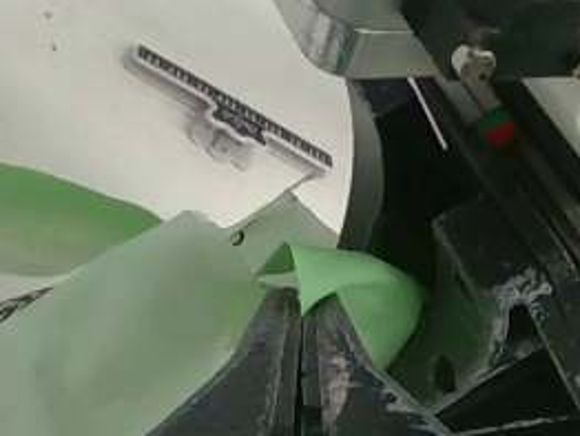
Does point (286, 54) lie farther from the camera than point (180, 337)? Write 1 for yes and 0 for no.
1
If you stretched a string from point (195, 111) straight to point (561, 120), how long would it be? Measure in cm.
about 41.6 cm
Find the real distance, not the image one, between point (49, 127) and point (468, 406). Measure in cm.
about 33.3 cm
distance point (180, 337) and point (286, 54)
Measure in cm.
about 44.8 cm
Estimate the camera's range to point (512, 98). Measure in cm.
about 15.9 cm
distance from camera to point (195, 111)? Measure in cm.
about 53.9 cm
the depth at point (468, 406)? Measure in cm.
about 21.0 cm
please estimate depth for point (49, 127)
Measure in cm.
about 47.7 cm
